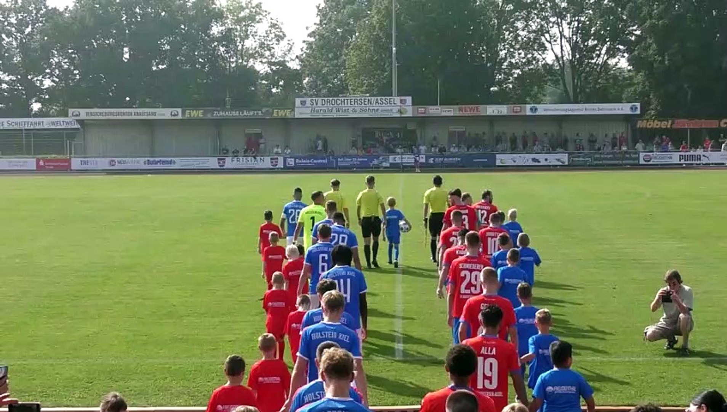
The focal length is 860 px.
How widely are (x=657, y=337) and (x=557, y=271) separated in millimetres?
6943

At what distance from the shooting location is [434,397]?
5.75 meters

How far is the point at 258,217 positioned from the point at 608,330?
697 inches

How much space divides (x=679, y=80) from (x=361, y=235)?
59710 millimetres

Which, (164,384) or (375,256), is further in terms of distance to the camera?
(375,256)

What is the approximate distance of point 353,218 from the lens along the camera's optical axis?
29750mm

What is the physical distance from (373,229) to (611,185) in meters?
26.2

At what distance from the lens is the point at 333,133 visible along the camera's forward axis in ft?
225

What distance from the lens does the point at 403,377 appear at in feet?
34.7

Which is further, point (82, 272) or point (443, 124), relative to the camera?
point (443, 124)

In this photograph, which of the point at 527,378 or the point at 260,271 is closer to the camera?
the point at 527,378

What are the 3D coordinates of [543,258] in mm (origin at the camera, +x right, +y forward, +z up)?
(4286, 20422, -1238)

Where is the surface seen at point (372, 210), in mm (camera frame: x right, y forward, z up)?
(190, 19016, -97)

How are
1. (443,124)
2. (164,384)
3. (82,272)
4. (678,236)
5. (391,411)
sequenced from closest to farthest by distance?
(391,411) → (164,384) → (82,272) → (678,236) → (443,124)

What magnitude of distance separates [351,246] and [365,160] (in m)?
49.7

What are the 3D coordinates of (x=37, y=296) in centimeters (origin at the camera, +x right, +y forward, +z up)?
(-618, 1623, -171)

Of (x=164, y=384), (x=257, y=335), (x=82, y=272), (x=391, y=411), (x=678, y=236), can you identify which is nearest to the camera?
(x=391, y=411)

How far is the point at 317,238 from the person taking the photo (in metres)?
12.5

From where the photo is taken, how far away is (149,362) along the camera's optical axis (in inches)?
450

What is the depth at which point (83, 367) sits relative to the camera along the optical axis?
1119 cm

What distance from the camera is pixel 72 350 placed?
12102 mm

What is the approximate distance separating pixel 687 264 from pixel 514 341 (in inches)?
474

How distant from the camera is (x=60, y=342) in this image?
12.5m
